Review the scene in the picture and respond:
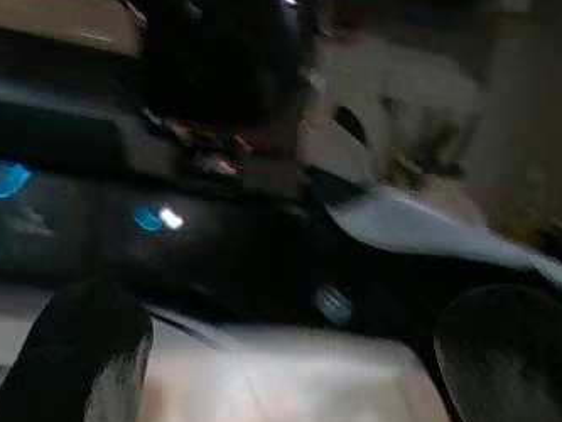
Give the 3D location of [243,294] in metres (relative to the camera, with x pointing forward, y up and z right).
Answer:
(0.427, -0.053, -0.024)

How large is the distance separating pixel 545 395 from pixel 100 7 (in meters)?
0.39

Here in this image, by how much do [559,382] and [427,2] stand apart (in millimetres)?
1035

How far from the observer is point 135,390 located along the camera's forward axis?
3.38 inches

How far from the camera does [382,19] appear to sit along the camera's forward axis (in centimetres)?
103.3

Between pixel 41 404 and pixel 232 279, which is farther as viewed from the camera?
pixel 232 279

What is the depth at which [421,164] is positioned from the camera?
3.591 ft

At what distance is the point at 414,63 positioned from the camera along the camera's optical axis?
105.7cm

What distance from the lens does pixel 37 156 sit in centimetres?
43.8

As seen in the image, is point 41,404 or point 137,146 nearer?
point 41,404

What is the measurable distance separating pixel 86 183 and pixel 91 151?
0.02 metres

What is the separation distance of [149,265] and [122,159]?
7.2cm

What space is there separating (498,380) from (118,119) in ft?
1.26

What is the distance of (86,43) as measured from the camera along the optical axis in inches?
16.62

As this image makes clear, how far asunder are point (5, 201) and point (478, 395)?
40.5 cm

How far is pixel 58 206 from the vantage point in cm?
44.4

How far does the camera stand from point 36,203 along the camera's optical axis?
1.450 feet

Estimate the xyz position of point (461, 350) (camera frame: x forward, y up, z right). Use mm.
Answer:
(98, -20, 26)

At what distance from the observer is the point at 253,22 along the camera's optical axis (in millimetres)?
424

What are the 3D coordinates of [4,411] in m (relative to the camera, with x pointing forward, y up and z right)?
(0.063, -0.019, -0.027)
